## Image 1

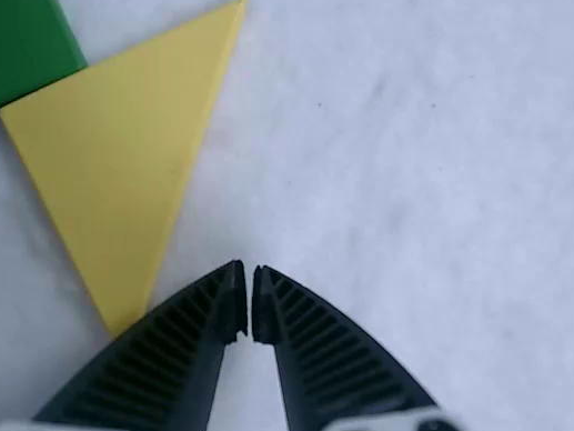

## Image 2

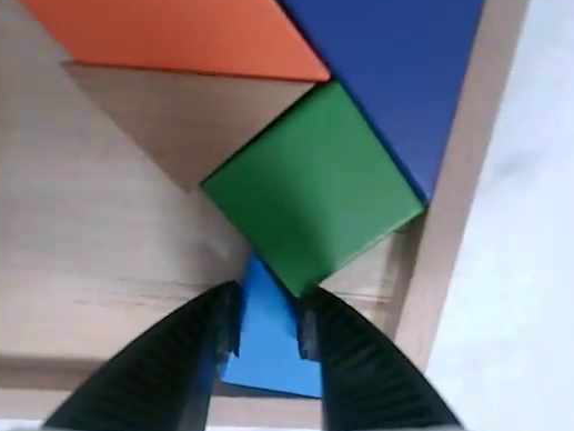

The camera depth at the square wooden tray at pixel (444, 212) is five inches.
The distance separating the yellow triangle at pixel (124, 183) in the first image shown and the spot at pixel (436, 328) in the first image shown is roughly four inches.
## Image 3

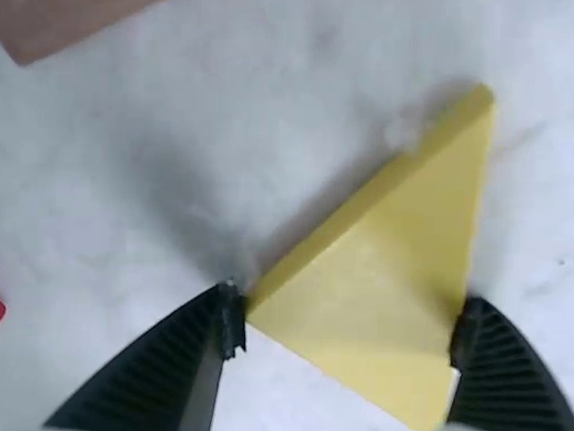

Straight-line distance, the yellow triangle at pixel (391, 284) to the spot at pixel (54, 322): four inches.
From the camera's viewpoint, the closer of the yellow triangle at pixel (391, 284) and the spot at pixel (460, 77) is the spot at pixel (460, 77).
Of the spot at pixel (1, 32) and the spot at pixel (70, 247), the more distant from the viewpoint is the spot at pixel (70, 247).
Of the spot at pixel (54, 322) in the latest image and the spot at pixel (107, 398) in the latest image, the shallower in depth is the spot at pixel (107, 398) in the latest image.
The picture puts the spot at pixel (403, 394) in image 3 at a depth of five inches.
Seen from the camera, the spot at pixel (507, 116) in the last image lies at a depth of four inches.
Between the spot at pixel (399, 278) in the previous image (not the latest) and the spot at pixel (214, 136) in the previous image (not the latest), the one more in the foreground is the spot at pixel (214, 136) in the previous image (not the latest).
